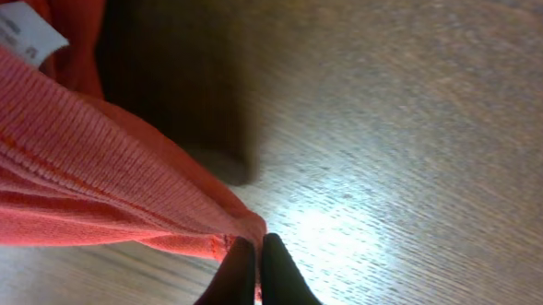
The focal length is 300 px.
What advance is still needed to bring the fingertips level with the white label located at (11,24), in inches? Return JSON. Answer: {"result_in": 0.8}
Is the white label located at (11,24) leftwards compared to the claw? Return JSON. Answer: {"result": true}
